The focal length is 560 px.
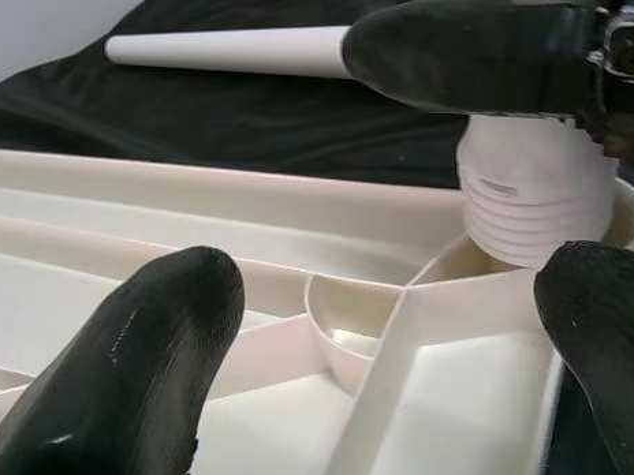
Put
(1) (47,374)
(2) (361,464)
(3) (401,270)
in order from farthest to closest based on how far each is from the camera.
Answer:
(3) (401,270) > (2) (361,464) > (1) (47,374)

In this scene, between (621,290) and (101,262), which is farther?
(101,262)

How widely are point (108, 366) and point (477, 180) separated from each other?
0.141 m

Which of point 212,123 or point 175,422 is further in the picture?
point 212,123

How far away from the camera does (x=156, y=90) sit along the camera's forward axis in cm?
46.9

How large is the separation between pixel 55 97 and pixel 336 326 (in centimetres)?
39.0

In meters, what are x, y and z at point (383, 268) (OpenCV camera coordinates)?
(0.029, 0.013, 0.237)

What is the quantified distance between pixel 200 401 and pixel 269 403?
0.127m

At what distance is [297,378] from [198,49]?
320 mm

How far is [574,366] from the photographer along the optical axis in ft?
0.287

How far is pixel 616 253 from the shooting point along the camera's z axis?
0.084 m

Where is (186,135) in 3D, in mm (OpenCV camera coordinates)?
(-90, -71, 392)

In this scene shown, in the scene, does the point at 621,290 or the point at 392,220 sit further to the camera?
the point at 392,220

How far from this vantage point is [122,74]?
0.517 metres

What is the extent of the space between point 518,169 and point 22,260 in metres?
0.280

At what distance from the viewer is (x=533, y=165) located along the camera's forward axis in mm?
159

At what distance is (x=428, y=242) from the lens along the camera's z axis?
0.234 metres

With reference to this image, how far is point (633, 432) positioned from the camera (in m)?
0.071

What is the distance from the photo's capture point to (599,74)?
0.114 meters

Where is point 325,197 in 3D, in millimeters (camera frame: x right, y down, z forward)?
(4, -18, 249)

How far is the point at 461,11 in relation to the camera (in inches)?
5.03

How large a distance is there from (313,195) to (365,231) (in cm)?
2.8

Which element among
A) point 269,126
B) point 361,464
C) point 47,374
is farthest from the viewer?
point 269,126
